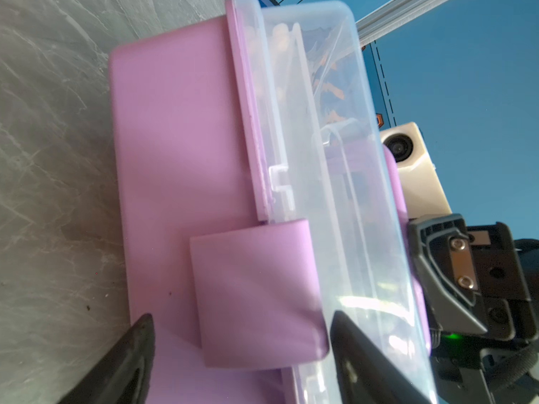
How broad is the lilac latch @ (254,294), in centimeters? Number only.
4.7
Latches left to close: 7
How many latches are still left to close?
7 latches
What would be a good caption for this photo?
A gripper reaches toward a clear plastic container with lilac parts on a grey marbled surface.
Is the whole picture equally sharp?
No, the dark fingertips at the bottom edge are blurry while the middle of the picture is clearer.
Where along the depth axis is the case @ (176,147), counting from the camera, in centimeters? Number only.
10.8
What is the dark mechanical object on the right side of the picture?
It looks like part of another robot arm or gripper, with metal screws and a small green light.
